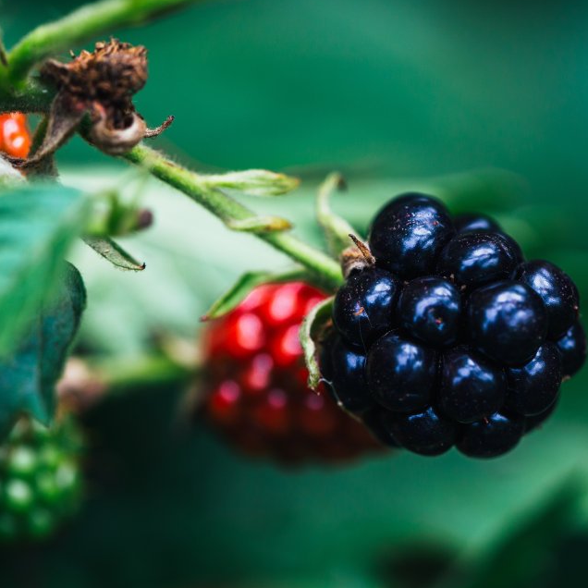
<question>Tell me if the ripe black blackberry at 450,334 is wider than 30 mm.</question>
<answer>no</answer>
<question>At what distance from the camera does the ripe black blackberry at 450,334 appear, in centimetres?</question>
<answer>12.2 cm</answer>
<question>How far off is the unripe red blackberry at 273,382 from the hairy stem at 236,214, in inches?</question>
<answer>1.6 in</answer>
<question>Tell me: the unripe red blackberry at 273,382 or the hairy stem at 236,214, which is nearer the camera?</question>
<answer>the hairy stem</answer>
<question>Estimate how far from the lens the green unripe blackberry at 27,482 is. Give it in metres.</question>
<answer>0.162 m</answer>
